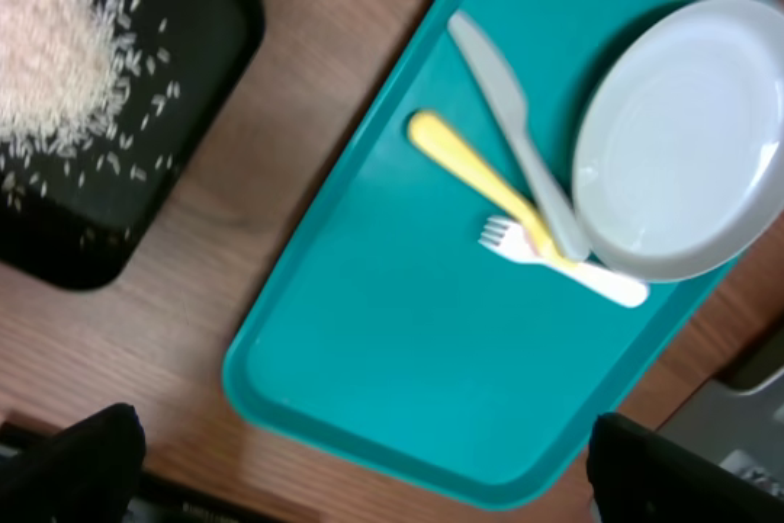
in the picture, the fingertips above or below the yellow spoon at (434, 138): Below.
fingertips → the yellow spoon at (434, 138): 0.224 metres.
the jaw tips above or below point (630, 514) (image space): Above.
